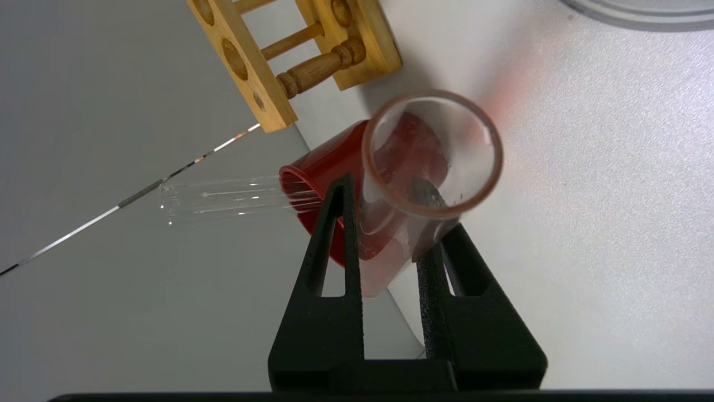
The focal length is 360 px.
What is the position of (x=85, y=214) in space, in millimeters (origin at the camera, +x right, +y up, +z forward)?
(-248, -15, 330)

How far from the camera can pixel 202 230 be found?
14.99 inches

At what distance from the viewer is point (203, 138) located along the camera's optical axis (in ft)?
1.214

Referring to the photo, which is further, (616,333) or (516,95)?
(616,333)

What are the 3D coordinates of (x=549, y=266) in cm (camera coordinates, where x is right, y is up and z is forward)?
(12.3, -4.2, 22.4)

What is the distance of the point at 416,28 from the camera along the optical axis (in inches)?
7.80

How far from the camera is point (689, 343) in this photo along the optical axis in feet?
0.589

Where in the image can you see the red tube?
(430, 162)

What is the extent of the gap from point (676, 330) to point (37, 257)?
0.467m

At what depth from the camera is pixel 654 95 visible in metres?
0.130

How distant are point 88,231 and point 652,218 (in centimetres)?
41.9

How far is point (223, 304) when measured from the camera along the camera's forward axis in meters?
0.401

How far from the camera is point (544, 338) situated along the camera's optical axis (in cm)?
27.6

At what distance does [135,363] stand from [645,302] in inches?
16.99

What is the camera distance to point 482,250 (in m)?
0.273

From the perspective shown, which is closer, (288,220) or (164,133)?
(164,133)

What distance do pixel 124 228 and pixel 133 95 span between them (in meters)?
0.127

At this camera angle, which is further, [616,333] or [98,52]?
[98,52]
